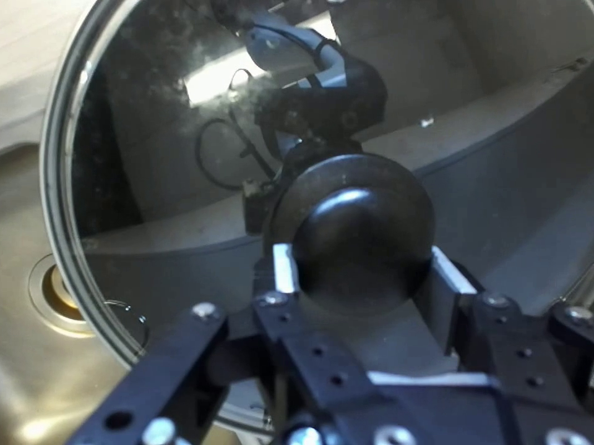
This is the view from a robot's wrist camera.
Out of the spot at (243, 37) and the lid near (498, 204), closest to the camera is the spot at (243, 37).
From where the picture was taken, the spot at (18, 73) is about 27.9 cm away.
The segment joining the lid near (498, 204) and the spot at (566, 216) has a length of 3.1 cm.
Taking depth into account, the spot at (60, 322) and the spot at (18, 73) are 38.2 cm apart.
Seen from the camera, of the spot at (60, 322) and the spot at (369, 93) the further one is the spot at (60, 322).
The spot at (552, 148) lies at roughly 20.3 cm from the camera.
Measured in 3D, the distance from the spot at (552, 148) to the spot at (243, 37) is 14.0 cm.
The distance between the lens and the spot at (588, 304) is 21.2 cm.
